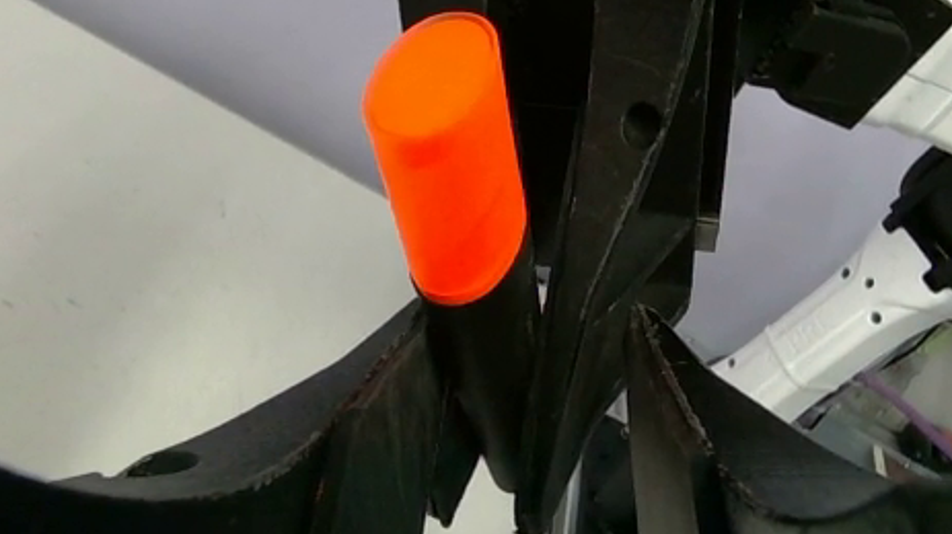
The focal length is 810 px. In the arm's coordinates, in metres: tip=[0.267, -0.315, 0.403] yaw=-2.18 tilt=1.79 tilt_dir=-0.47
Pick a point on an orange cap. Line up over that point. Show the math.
Orange cap: at (436, 113)
Going straight down, the gripper lands at: (536, 322)
Offset right in the picture ≈ -0.038 m
Offset up in the picture ≈ -0.021 m, after correcting for the viewing angle (in raw pixels, the point is above the landing spot)
Picture right, in the arm's axes = (cos(yaw), sin(yaw)) = (cos(-2.18), sin(-2.18)) = (-0.572, -0.820)
Picture up, in the arm's axes = (-sin(yaw), cos(yaw)) = (0.820, -0.572)
Move = offset right × picture right + offset up × picture up = -0.038 × (-0.572, -0.820) + (-0.021) × (0.820, -0.572) = (0.005, 0.043) m
Target = tip + move = (0.267, -0.315) + (0.005, 0.043) = (0.272, -0.272) m
Distance to move = √(0.005² + 0.043²) = 0.043 m
Lined up already (within 0.02 m)? 0.043 ≥ 0.02, so no
